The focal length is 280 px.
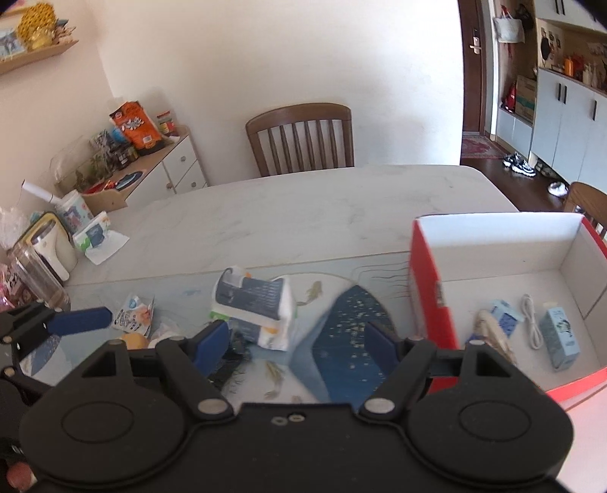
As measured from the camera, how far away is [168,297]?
0.422 m

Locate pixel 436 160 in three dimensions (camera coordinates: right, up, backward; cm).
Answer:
(67.9, 47.9, -119.8)

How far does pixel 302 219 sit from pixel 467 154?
2.404 meters

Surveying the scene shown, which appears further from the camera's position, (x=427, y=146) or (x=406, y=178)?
(x=427, y=146)

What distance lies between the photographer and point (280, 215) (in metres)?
0.526

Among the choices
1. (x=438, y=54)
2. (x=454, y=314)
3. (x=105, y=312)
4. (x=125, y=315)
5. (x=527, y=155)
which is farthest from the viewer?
(x=527, y=155)

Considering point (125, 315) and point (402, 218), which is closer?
point (125, 315)

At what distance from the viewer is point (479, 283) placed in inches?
12.87

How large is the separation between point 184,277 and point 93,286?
0.244 meters

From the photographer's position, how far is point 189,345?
9.3 centimetres

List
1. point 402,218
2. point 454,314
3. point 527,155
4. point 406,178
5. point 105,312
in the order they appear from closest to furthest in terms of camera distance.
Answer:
point 105,312, point 454,314, point 402,218, point 406,178, point 527,155

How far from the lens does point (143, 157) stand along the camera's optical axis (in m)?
1.012

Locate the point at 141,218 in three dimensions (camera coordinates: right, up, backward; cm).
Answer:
(-40.3, 10.5, -64.6)

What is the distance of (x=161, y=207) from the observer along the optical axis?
2.171 feet

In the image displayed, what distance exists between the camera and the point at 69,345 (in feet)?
1.231

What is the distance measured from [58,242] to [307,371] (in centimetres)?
64.3

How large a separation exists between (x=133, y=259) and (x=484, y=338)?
1.990ft

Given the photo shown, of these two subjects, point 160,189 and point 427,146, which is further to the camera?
point 427,146

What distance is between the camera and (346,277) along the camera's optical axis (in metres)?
0.388

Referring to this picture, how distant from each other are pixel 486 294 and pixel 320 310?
0.228 meters

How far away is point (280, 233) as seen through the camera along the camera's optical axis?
19.24 inches

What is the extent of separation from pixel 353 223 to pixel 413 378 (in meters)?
0.422

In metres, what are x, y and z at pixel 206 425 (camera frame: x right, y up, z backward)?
(-0.019, -0.035, -0.050)
